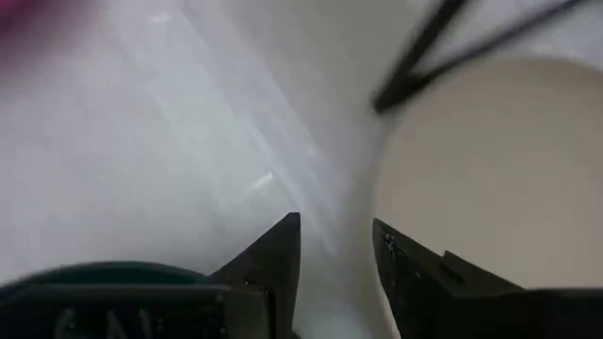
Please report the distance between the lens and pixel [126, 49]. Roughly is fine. 18 cm.
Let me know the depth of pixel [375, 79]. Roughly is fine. 19 cm.
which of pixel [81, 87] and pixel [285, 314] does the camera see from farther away Pixel [81, 87].
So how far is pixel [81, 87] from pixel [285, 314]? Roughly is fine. 18 cm.
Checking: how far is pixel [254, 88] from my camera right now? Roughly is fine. 18 cm.
